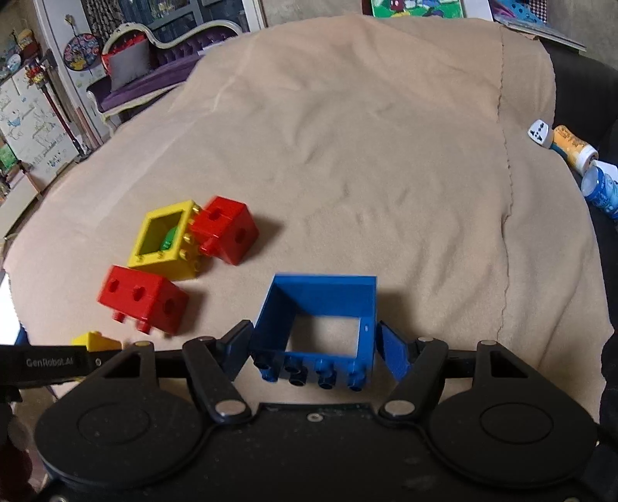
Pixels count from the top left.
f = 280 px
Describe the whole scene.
Colourful toy bricks in blue, red and yellow lie on a surface covered with a beige cloth, with a black gripper in the foreground. A few small items, including a white plug adapter and bottle-like containers, sit at the right edge. A purple sofa with a pale frame is visible in the background.
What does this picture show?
A black gripper is positioned at a hollow blue toy brick, with red and yellow bricks nearby on a beige cloth.
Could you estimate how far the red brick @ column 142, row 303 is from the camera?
183 mm.
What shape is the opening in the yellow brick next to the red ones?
Roughly square
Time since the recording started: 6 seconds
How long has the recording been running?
6 seconds
